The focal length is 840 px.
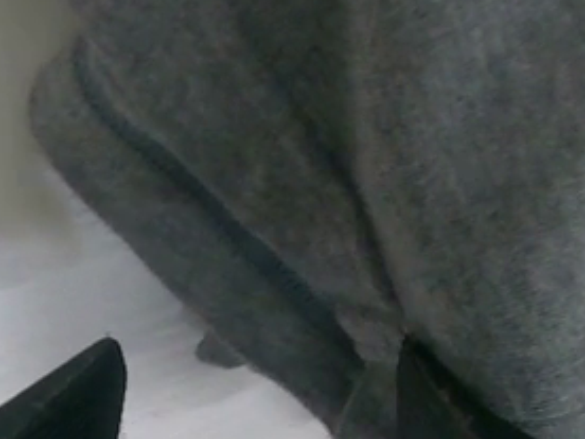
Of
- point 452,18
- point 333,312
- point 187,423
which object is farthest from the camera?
point 187,423

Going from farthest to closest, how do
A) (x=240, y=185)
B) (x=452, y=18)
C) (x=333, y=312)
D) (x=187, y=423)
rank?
(x=187, y=423) → (x=333, y=312) → (x=240, y=185) → (x=452, y=18)

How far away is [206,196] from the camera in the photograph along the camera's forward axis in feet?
0.48

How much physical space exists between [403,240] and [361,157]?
1.4cm

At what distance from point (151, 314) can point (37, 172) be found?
0.135ft

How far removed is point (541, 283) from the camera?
0.13 metres

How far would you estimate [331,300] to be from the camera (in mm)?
152

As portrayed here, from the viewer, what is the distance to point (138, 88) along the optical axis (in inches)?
5.03

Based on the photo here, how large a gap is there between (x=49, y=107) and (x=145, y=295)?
0.05 metres

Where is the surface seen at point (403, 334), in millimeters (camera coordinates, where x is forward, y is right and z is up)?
(144, 19, -20)

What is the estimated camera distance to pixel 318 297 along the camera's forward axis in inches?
6.30

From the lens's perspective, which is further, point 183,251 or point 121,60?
point 183,251

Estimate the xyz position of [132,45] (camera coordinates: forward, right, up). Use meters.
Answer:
(0.125, -0.024, 0.026)

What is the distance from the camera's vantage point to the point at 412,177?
0.12 meters

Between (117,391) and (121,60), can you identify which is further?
(117,391)

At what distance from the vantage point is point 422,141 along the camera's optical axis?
0.400 ft

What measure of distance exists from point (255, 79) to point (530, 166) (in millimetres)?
44

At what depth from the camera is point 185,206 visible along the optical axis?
14.8 cm

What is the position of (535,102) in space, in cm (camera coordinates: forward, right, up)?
(11.9, 3.4, 1.6)

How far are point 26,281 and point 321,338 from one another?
2.35 inches

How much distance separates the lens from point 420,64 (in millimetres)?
117

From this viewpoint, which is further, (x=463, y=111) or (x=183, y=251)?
(x=183, y=251)
